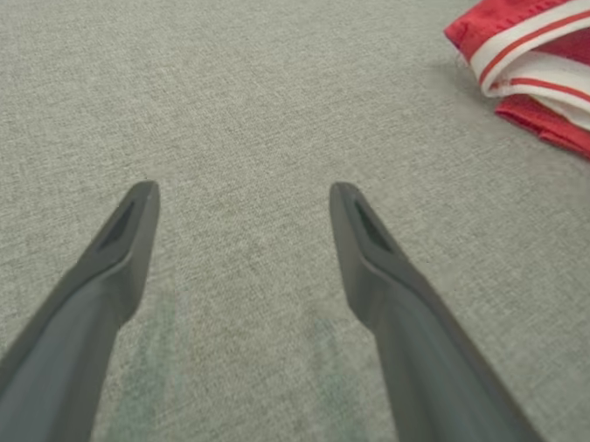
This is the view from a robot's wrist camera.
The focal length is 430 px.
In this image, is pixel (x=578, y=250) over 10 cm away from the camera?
yep

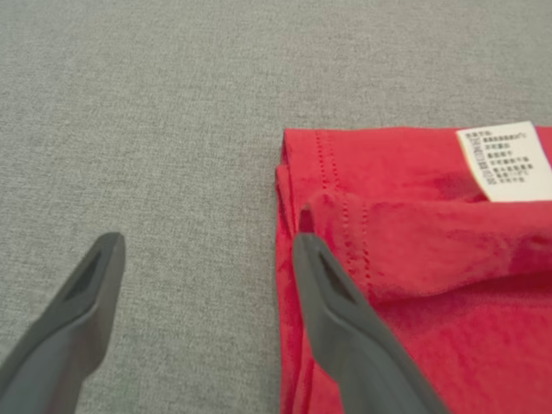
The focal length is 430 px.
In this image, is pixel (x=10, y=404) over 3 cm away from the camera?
yep

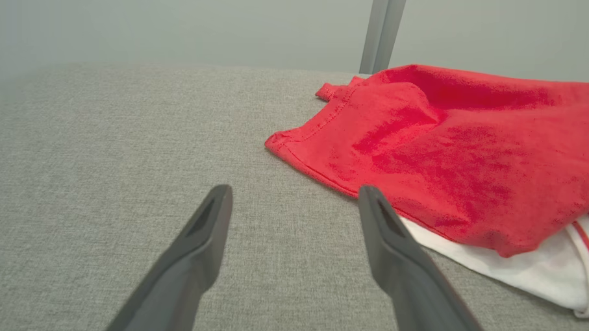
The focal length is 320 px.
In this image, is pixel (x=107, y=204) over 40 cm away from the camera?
nope

